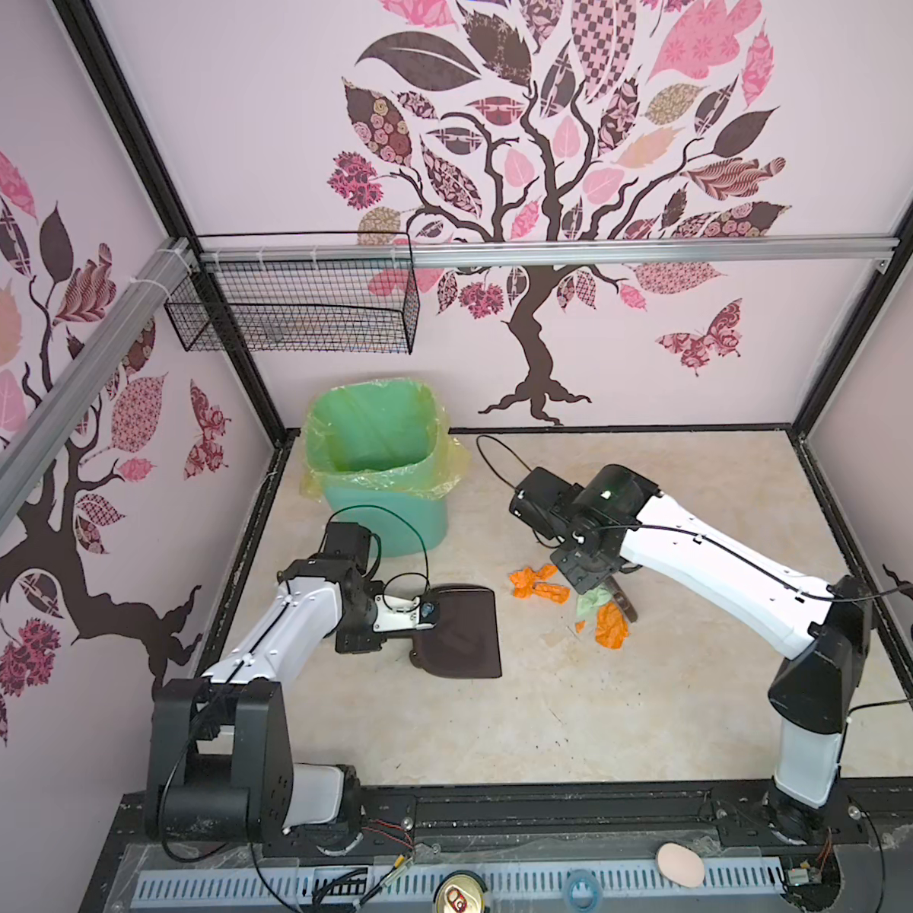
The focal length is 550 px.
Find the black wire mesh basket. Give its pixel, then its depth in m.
(297, 294), 0.964 m
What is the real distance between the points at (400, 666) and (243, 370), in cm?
65.4
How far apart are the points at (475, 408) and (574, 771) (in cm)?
75.8
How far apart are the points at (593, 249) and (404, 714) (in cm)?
82.4
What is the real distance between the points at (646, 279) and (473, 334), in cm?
34.5
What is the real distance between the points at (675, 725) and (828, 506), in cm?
61.3
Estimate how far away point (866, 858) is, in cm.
73.3
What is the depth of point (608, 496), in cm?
53.7
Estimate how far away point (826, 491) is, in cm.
118.7
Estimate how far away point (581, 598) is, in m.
0.957
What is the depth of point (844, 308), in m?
1.070
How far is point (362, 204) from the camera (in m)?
0.888
